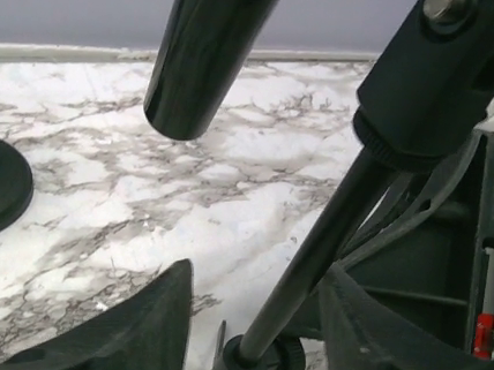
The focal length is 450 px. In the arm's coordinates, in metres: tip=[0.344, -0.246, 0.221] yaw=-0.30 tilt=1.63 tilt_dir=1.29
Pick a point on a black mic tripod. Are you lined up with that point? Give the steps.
Black mic tripod: pixel (488, 10)
Where the gripper would land, going straight down: (210, 363)
Offset right in the image ≈ 0.016 m
Offset up in the image ≈ -0.004 m
Image right, in the arm's axes = (cos(yaw), sin(yaw)) = (cos(-0.30), sin(-0.30)) = (0.955, -0.296)
Image up, in the arm's axes = (-sin(yaw), cos(yaw)) = (0.296, 0.955)
Move = offset right · image right + offset up · image up = 0.016 · (0.955, -0.296) + (-0.004) · (0.296, 0.955) = (0.014, -0.009) m
New position = tip + move = (0.344, -0.246) + (0.014, -0.009) = (0.358, -0.255) m
Length of the move = √(0.014² + (-0.009)²) = 0.017 m
Lined up (within 0.02 m)? 0.017 < 0.02, so yes
